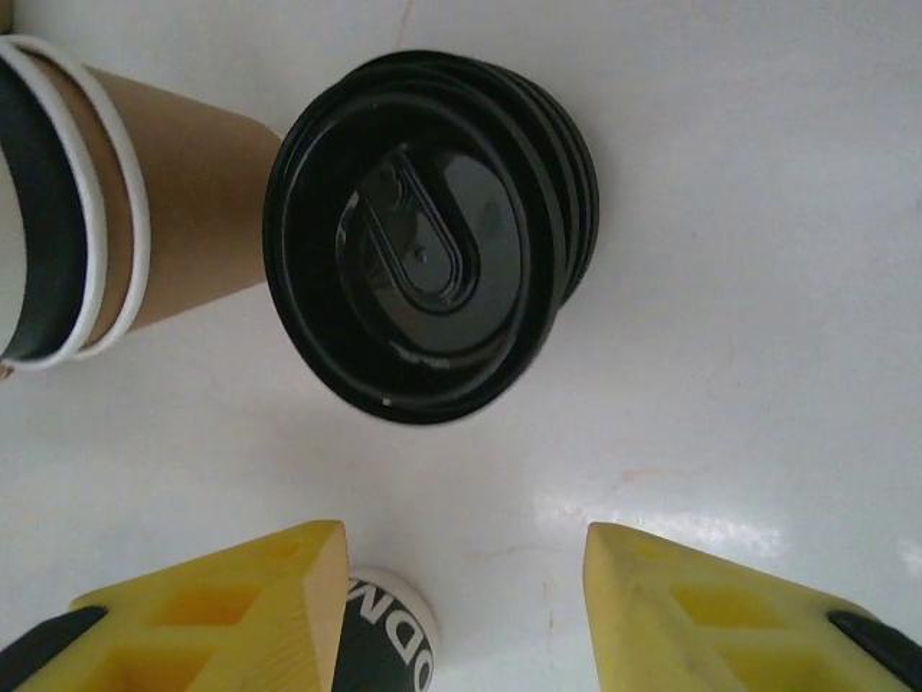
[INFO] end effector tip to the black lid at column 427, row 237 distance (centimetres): 9
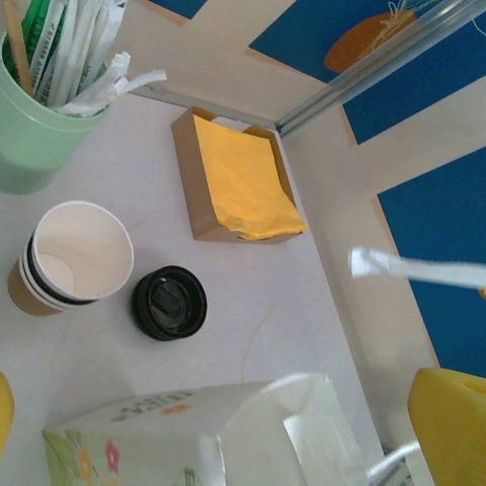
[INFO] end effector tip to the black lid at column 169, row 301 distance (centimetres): 41
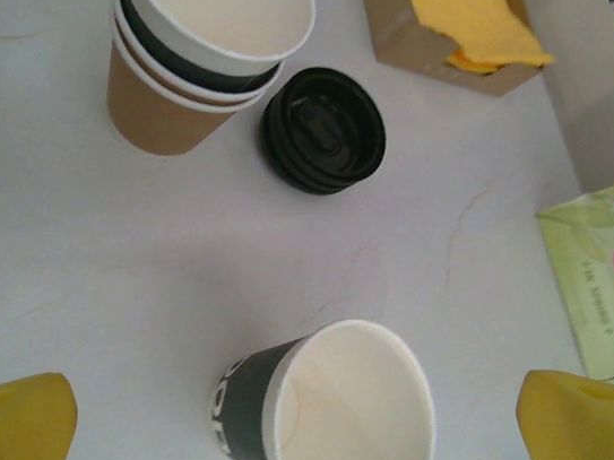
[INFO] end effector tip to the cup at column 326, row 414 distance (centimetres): 20
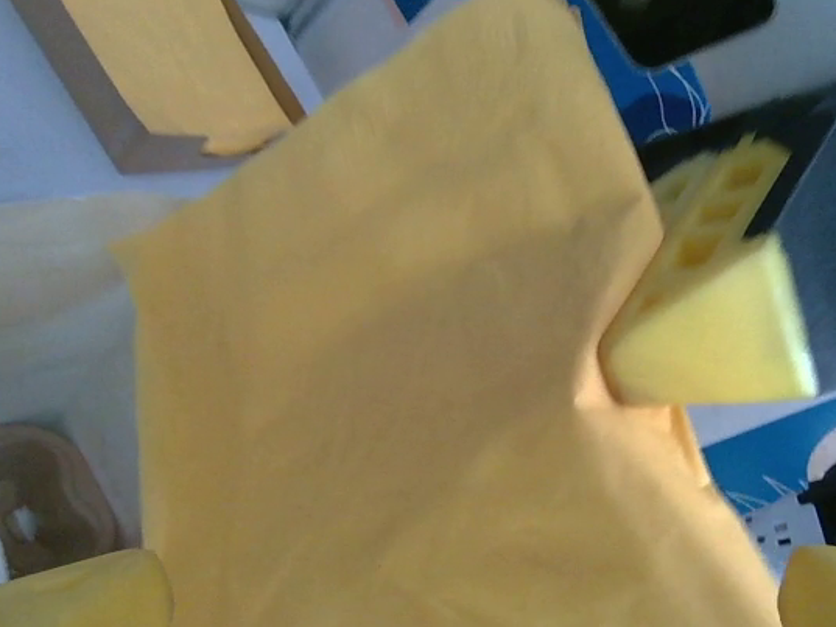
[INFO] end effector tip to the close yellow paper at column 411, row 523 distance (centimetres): 4
